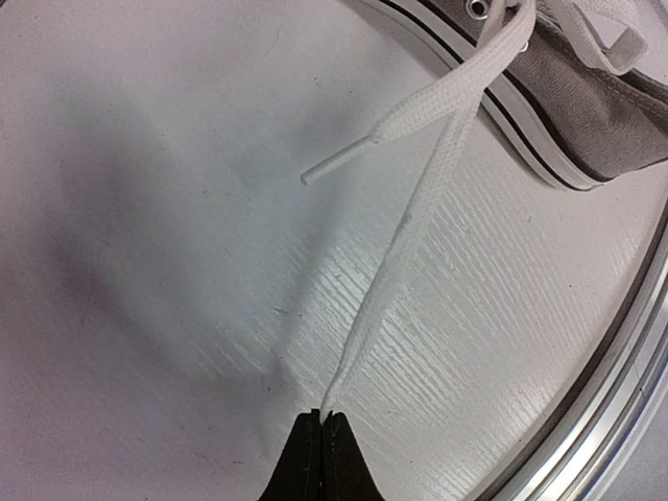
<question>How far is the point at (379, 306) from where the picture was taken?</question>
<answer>0.124 metres</answer>
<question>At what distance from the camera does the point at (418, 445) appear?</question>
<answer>0.127 metres</answer>
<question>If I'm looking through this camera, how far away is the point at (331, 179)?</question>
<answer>0.121 metres</answer>
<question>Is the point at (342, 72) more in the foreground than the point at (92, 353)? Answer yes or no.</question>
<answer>no</answer>
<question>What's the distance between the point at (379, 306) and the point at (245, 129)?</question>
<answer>0.077 metres</answer>
